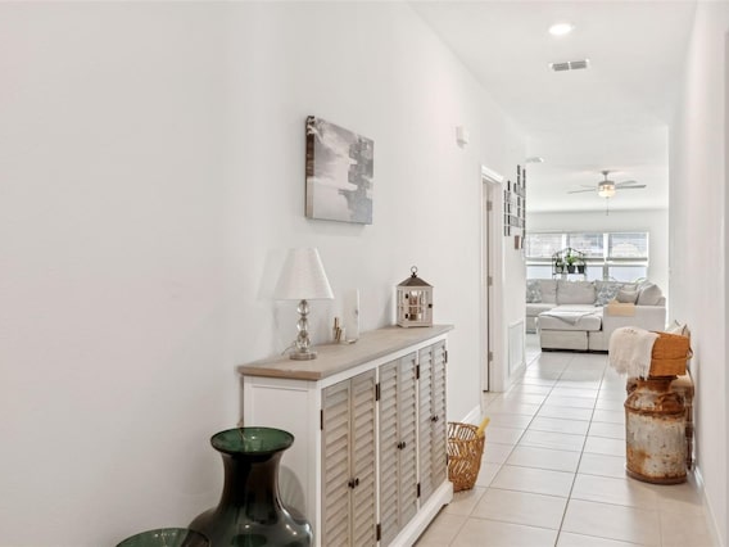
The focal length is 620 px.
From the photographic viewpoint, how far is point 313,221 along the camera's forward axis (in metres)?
2.51

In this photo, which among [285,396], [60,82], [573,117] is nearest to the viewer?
[60,82]

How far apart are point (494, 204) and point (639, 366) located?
2652 millimetres

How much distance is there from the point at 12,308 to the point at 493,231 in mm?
4900

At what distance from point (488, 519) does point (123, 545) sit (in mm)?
1991

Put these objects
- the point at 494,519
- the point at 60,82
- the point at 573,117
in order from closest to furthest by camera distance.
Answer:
the point at 60,82, the point at 494,519, the point at 573,117

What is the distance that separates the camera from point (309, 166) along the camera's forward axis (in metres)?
2.44

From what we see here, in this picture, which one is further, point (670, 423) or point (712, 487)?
point (670, 423)

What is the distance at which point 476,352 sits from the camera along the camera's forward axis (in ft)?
16.2

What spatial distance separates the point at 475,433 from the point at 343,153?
175 cm

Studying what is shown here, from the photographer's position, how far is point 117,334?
5.24 ft

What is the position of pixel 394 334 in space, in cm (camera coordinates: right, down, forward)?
(14, 28, 289)

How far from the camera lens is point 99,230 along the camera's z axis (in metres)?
1.54

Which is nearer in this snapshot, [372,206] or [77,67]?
[77,67]

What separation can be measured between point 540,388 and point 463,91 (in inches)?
123

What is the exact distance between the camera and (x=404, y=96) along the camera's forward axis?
3475 millimetres

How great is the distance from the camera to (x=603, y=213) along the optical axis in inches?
554

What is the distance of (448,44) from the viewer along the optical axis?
411cm

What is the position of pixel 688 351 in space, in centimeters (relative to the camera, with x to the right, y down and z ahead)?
(184, 44, 349)

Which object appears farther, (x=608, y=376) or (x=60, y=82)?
(x=608, y=376)

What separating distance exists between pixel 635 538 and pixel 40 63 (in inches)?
116

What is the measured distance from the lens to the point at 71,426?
1.48 meters

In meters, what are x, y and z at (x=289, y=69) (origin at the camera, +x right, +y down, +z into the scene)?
(-0.28, -0.77, 2.35)
